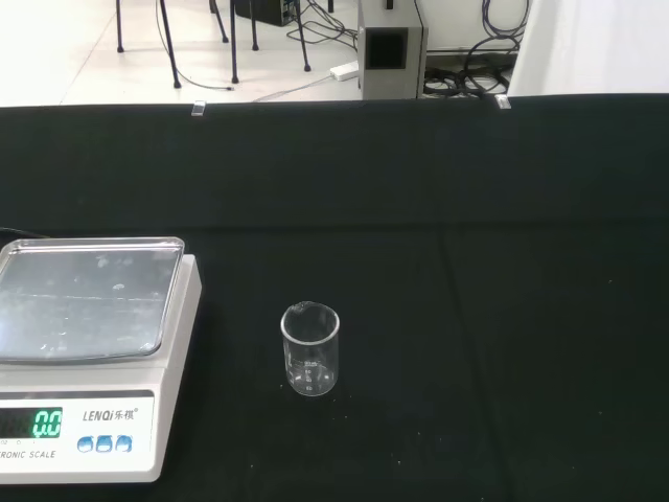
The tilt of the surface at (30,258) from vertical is 89°.
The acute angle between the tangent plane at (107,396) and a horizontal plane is 23°.
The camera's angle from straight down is 49°.
